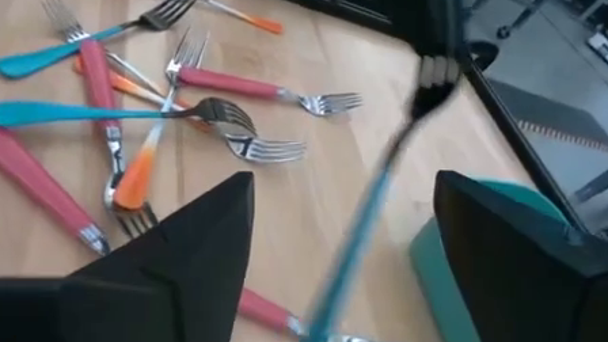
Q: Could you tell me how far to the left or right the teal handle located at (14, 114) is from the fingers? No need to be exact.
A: Looks like 19 cm left.
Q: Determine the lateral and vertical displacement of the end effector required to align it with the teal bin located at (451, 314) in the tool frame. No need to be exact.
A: Shift 10 cm right and 21 cm down.
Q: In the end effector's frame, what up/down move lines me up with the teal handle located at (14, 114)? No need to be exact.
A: Go 4 cm down.
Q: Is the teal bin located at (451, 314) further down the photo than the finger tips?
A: Yes.
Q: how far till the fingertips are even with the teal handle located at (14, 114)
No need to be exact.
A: The teal handle located at (14, 114): 16 cm.
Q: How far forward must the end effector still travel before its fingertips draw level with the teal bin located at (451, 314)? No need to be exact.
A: Around 16 cm forward.
